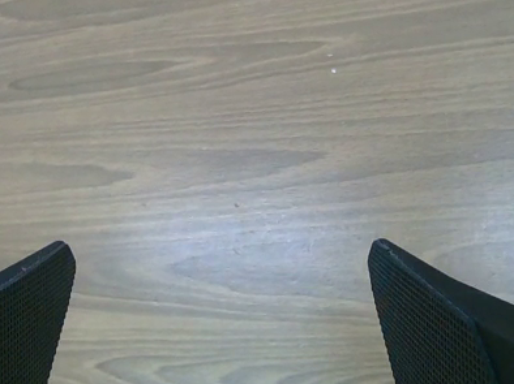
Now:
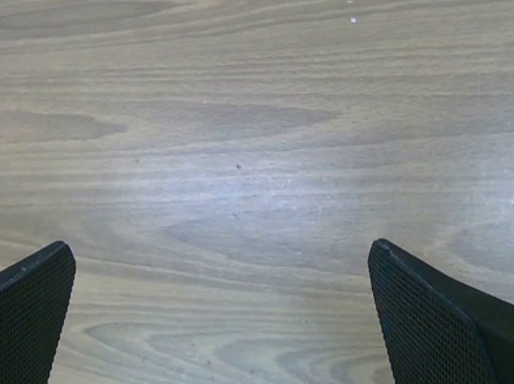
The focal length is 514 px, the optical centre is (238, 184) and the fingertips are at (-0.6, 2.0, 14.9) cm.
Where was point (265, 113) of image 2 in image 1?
[258, 156]
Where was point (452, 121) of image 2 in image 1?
[425, 156]
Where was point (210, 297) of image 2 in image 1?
[214, 327]
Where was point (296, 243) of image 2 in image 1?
[292, 273]
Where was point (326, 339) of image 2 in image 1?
[323, 361]
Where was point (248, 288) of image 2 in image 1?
[249, 317]
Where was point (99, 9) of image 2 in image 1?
[107, 70]
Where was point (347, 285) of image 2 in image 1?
[340, 310]
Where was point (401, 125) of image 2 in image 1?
[380, 161]
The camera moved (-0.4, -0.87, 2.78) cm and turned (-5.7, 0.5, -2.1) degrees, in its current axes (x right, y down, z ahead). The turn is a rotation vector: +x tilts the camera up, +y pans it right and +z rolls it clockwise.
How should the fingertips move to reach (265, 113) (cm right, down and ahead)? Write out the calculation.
In image 1: (258, 156)
Lens distortion: small
With the camera's turn undone = (258, 156) rotated by (5.7, -0.5, 2.1) degrees = (256, 105)
Parallax in x = 256 - 265 = -9 px, too small to triangulate
Depth by eye: about 29.4 cm
Right of the camera = (x - centre x) * depth / focal length = (265 - 238) * 29.4 / 514 = 1.5 cm
Down from the camera = (y - centre y) * depth / focal length = (113 - 184) * 29.4 / 514 = -4.1 cm
Offset = (right, down, depth) - fingertips = (1.5, -4.1, 29.4) - (-0.6, 2.0, 14.9) = (2.1, -6.1, 14.5) cm
Is that point where the fingertips would close? no
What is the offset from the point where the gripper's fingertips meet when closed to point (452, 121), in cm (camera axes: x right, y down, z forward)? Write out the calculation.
In image 1: (425, 156)
Lens distortion: small
With the camera's turn undone = (425, 156) rotated by (5.7, -0.5, 2.1) degrees = (424, 111)
Parallax in x = 424 - 452 = -28 px
Pixels from centre = 424 - 238 = 186 px
Depth = (focal length * move right - pixels from centre * move ahead) / parallax = (514 * (-0.4) - 186 * 2.78) / (-28) = (-205.6 - 517.08) / (-28) = -722.68 / (-28) = 25.8 cm
Right of the camera = (x - centre x) * depth / focal length = (452 - 238) * 25.8 / 514 = 10.7 cm
Down from the camera = (y - centre y) * depth / focal length = (121 - 184) * 25.8 / 514 = -3.2 cm
Offset = (right, down, depth) - fingertips = (10.7, -3.2, 25.8) - (-0.6, 2.0, 14.9) = (11.3, -5.2, 10.9) cm
Is that point where the fingertips would close? no
